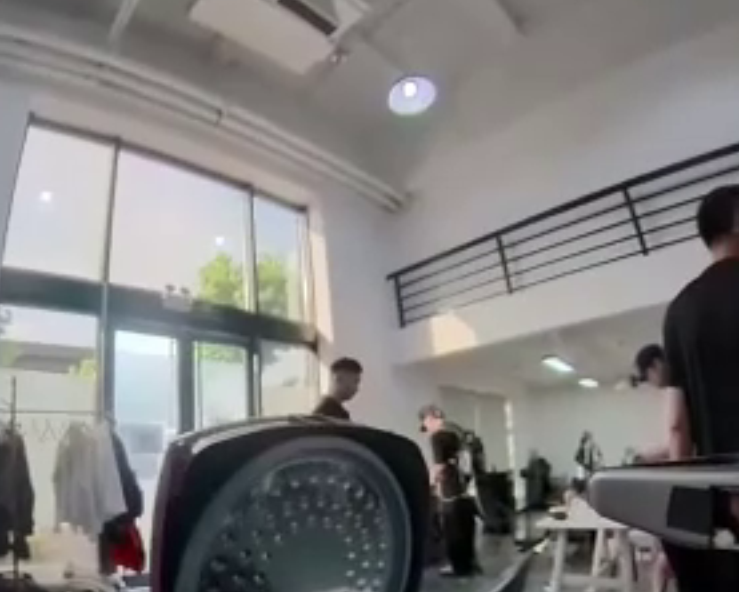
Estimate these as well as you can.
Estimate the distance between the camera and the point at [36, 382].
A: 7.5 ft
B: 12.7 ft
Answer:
A
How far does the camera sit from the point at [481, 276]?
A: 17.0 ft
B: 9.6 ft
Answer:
A
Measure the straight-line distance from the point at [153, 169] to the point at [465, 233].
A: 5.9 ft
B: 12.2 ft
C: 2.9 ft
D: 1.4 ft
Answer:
B
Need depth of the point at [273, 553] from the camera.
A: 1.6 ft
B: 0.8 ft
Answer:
B
